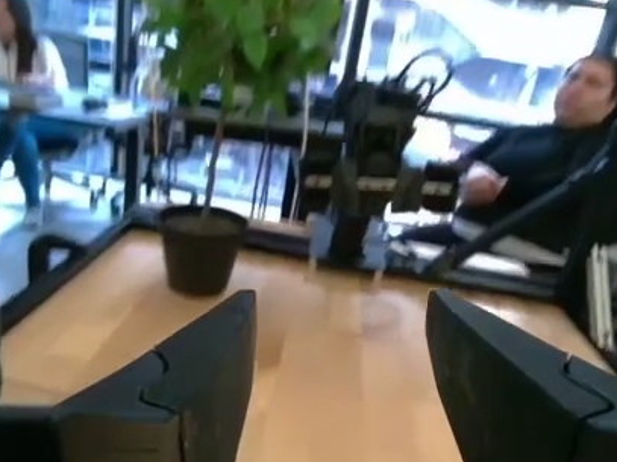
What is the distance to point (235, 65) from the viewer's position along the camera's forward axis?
484mm

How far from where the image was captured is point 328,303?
0.666 m

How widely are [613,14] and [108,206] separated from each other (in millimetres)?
3100

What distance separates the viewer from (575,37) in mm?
2756

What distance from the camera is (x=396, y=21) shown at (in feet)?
9.157

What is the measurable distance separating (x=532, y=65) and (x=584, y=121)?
1.534 meters

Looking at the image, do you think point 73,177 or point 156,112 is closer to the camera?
point 156,112

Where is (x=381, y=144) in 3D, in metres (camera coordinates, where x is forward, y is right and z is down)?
(0.592, 0.086, -0.104)

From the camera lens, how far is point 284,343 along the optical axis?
0.561 meters

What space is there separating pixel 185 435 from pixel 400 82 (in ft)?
1.959

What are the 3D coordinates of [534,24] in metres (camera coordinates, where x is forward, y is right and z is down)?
(2.750, 1.250, -1.145)

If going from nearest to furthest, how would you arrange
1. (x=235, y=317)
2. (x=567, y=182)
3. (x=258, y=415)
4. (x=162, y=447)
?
(x=162, y=447) → (x=235, y=317) → (x=258, y=415) → (x=567, y=182)

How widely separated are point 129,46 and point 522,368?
3.334 m

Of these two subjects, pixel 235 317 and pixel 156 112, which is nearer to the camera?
pixel 235 317

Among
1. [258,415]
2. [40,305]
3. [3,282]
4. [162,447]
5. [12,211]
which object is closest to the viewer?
[162,447]

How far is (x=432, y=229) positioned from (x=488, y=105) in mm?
1906

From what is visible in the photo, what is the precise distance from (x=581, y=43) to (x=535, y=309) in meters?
2.593

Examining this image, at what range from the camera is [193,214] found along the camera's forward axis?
0.661 metres

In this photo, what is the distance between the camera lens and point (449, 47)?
2.826m

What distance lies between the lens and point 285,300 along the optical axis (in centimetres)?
65.4

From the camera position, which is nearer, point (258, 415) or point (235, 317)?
point (235, 317)

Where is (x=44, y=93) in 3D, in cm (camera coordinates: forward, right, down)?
(199.6, -110.9, -58.0)

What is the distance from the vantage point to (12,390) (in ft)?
1.351
